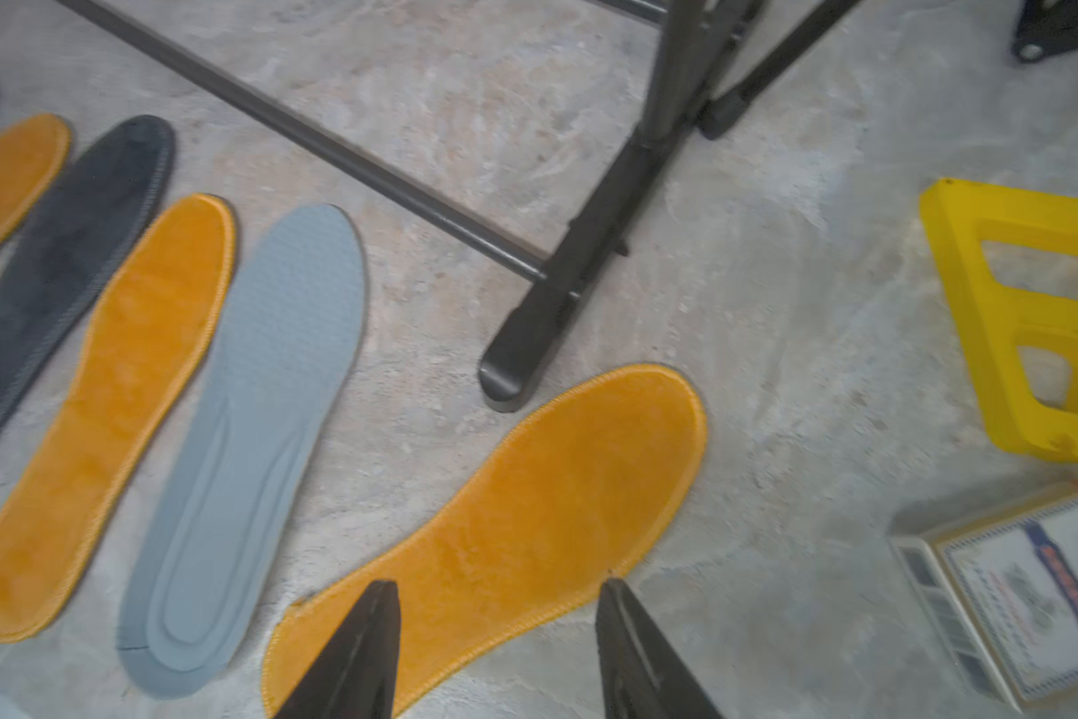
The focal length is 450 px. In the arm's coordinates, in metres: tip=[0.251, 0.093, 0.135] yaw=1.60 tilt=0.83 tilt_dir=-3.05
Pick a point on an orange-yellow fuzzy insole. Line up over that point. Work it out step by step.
Orange-yellow fuzzy insole: pixel (559, 514)
Going straight down, the gripper lands at: (511, 560)
Offset right in the picture: about 0.023 m
Offset up in the picture: about 0.018 m
Picture right, in the arm's axes = (cos(yaw), sin(yaw)) = (cos(1.60), sin(1.60)) = (-0.029, 1.000)
Picture up, in the arm's axes = (-sin(yaw), cos(yaw)) = (-1.000, -0.029)
Move = offset right * picture right + offset up * picture up = 0.023 * (-0.029, 1.000) + 0.018 * (-1.000, -0.029) = (-0.019, 0.022) m
Goal = tip + move = (0.251, 0.093) + (-0.019, 0.022) = (0.232, 0.115) m
Length of the move = sqrt((-0.019)^2 + 0.022^2) = 0.029 m
Lined up before the move (within 0.02 m)? 0.029 >= 0.02, so no
